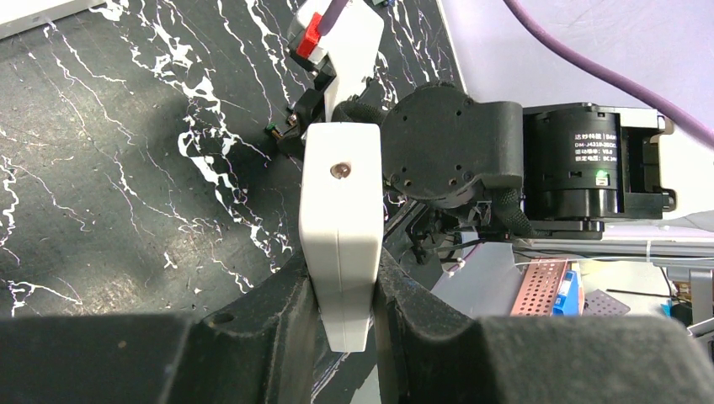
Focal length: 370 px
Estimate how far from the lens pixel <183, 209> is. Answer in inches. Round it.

~12 in.

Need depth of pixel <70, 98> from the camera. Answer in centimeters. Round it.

~25 cm.

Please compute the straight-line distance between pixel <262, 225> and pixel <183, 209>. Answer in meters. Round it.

~0.08 m.

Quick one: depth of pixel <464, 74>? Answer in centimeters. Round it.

~74 cm.

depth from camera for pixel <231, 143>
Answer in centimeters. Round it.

~34 cm.

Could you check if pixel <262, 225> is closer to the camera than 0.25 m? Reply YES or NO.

NO.

